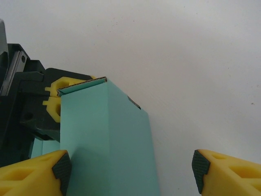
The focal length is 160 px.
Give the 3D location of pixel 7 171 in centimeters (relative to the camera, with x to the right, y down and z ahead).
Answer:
(-5.4, 3.2, 6.9)

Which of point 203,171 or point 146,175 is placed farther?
point 146,175

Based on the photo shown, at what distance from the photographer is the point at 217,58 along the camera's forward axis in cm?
17.8

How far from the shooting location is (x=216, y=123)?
0.537 feet

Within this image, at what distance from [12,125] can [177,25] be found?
0.204m

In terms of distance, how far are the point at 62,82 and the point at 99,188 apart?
0.263ft

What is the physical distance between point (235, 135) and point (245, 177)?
0.099 metres

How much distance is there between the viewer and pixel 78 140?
0.097m

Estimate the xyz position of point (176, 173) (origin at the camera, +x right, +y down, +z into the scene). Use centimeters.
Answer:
(4.7, 7.9, 16.5)

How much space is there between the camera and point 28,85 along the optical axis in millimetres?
120

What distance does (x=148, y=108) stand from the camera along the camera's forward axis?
19.2cm

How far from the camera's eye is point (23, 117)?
4.49 inches

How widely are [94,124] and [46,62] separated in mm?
224

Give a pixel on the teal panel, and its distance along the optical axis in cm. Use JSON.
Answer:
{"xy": [106, 139], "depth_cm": 9.2}

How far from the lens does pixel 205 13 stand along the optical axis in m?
0.196

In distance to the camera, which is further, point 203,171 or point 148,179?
point 148,179

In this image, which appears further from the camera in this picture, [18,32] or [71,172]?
[18,32]

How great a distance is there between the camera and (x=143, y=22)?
8.77 inches
